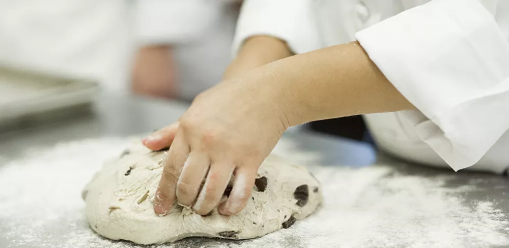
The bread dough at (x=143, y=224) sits 0.824 m from the camera.
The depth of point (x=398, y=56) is 0.814 m.
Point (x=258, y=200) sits 0.863 m from the camera.
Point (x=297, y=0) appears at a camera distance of 1.125 m.
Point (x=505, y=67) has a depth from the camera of 0.840 m.
